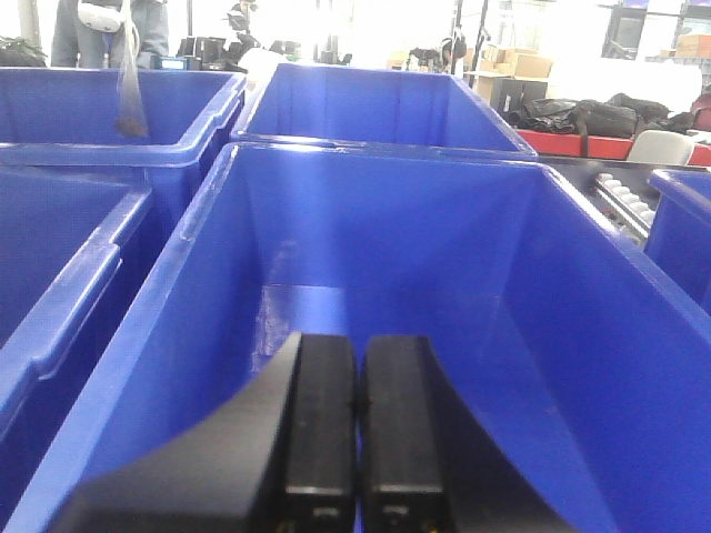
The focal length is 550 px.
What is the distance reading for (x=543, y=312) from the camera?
0.545m

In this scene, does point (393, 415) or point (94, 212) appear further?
point (94, 212)

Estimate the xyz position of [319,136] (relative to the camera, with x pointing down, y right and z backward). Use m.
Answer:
(-0.200, -0.046, -1.020)

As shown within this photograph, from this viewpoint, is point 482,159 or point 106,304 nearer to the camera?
point 106,304

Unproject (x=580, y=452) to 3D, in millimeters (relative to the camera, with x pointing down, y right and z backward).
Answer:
(172, 194, -453)

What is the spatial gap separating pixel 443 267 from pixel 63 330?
43.4cm

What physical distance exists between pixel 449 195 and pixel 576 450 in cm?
27.6

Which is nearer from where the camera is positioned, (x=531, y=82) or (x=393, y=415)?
(x=393, y=415)

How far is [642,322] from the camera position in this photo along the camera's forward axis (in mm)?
389

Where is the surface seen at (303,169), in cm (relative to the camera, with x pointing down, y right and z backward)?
(-7.9, -4.3, -58.6)

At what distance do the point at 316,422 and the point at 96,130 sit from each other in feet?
2.599

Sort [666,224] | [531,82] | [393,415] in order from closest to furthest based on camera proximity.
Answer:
[393,415] < [666,224] < [531,82]

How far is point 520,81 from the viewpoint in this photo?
258.9 centimetres

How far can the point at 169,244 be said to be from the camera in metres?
0.374

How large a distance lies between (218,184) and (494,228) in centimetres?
31.4

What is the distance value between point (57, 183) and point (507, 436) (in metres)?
0.434

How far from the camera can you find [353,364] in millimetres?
109

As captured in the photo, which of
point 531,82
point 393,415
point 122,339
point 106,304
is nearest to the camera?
point 393,415

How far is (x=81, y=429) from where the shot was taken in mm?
232

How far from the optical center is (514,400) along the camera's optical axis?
19.85 inches

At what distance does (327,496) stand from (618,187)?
3.606ft

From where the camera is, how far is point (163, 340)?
0.316 metres

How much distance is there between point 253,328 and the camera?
0.565 m
